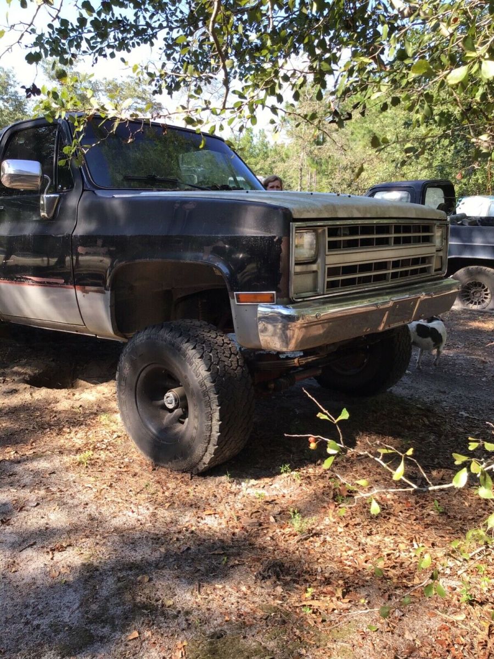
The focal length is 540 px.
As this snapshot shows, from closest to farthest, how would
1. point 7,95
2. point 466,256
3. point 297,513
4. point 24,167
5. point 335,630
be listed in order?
point 335,630 → point 297,513 → point 24,167 → point 466,256 → point 7,95

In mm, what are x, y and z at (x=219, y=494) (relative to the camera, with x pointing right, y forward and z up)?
(-153, 3070, -932)

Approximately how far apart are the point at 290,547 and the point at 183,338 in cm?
124

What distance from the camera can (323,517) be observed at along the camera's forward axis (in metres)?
2.83

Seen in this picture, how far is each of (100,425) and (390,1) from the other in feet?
10.5

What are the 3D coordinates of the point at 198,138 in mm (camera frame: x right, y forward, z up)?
(-381, 4316, 1515)

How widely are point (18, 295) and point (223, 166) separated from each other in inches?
74.1

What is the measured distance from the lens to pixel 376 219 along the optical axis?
10.5 ft

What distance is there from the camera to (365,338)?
3.66 m

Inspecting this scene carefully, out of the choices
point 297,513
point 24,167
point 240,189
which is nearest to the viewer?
point 297,513

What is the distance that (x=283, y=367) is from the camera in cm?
319

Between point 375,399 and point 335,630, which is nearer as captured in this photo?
point 335,630

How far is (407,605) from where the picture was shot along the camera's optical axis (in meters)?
2.14

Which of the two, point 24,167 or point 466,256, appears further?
point 466,256

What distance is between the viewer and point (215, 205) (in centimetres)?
291

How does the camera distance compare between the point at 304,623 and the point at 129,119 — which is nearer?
the point at 304,623

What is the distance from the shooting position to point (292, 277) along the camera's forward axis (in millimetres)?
2750

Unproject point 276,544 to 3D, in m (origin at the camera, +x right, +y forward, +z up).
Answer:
(0.14, 2.62, -1.04)

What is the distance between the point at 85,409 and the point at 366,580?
265 centimetres

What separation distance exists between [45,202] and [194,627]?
2.92 metres

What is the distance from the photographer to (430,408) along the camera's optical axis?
14.6ft

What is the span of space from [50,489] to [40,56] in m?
3.64

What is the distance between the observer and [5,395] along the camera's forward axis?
14.6ft
